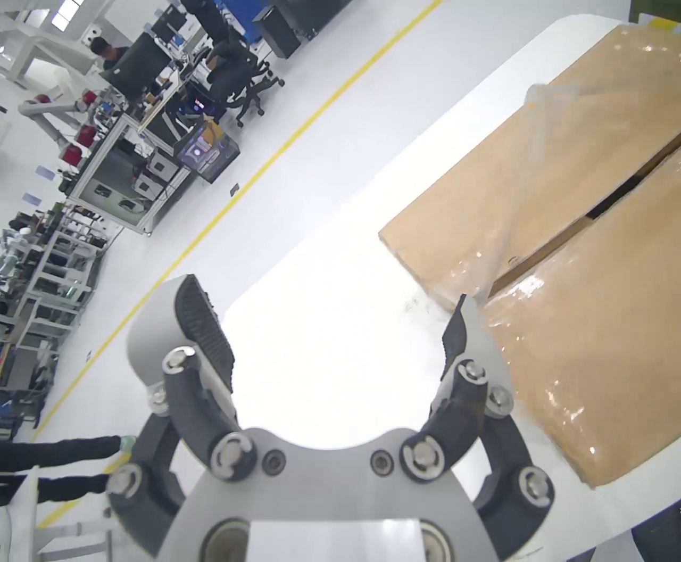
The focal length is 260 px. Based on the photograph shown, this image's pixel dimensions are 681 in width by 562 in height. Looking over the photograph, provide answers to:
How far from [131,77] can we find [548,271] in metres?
3.741

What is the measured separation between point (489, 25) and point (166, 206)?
143.10 inches

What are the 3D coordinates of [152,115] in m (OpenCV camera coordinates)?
(-1.695, -1.600, 2.276)

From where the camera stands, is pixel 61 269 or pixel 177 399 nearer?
pixel 177 399

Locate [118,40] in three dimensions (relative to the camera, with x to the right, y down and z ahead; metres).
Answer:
(-3.833, -4.386, 4.024)

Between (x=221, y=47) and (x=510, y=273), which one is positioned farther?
(x=221, y=47)

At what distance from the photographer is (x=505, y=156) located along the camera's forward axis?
218mm

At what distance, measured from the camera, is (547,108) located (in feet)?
0.689

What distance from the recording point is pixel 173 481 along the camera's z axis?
73 mm

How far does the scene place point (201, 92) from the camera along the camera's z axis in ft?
9.720

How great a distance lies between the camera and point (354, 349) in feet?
1.347

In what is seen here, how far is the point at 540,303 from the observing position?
0.164m

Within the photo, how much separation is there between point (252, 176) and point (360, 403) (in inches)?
89.98

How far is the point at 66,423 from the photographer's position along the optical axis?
8.146 ft

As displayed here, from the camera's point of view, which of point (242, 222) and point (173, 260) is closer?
point (242, 222)

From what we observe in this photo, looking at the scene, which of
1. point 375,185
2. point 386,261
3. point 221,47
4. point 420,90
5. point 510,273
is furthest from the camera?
point 221,47

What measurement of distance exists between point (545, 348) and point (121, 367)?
299.9 cm

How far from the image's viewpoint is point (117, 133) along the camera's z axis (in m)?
2.455

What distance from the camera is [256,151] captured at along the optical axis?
2354 mm

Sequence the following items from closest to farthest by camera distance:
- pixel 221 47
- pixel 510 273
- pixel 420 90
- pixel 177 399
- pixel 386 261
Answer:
pixel 177 399
pixel 510 273
pixel 386 261
pixel 420 90
pixel 221 47

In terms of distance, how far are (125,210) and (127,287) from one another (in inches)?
36.60

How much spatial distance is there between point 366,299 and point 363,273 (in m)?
0.050

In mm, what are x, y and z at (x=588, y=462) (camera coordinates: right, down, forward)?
(143, 99, 126)
